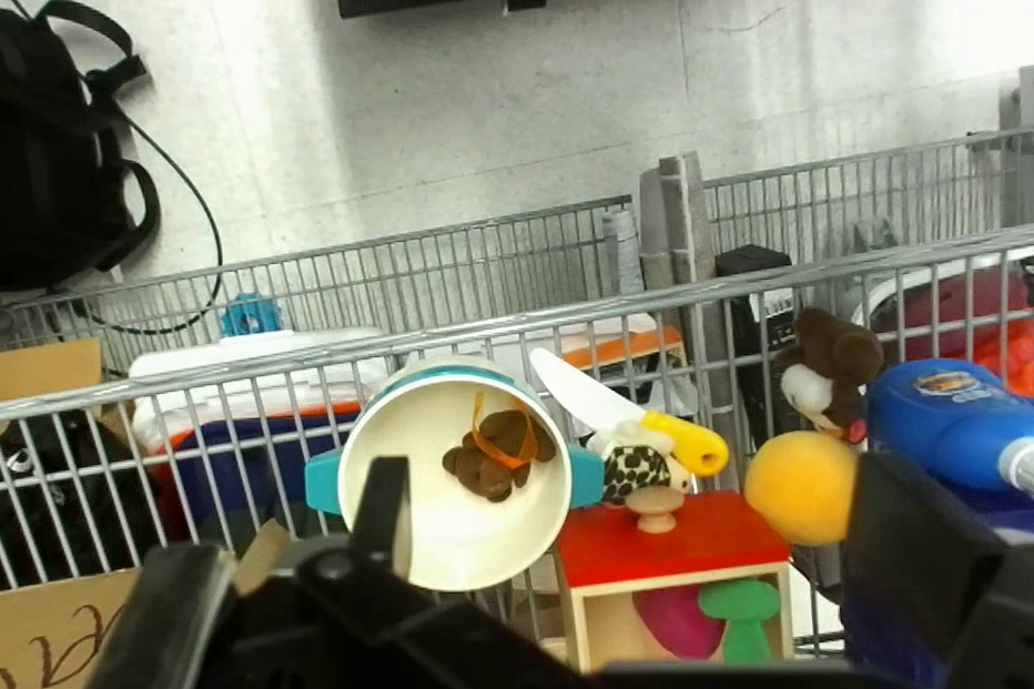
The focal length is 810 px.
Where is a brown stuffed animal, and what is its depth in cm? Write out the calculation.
Pixel: (832, 362)
Endpoints: (811, 419), (851, 324)
Size in the image = √((851 − 811)² + (419 − 324)²) = 103 px
Real size ≈ 5.6 cm
Depth = focal length × real size / size in the image = 810 × 5.6 / 103 = 44.0 cm
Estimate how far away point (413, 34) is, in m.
1.081
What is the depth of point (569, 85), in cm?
110.2
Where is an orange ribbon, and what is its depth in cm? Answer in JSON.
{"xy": [513, 462], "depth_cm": 45.8}
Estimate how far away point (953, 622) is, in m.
0.128
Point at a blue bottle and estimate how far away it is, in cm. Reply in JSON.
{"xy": [981, 434], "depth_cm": 39.9}
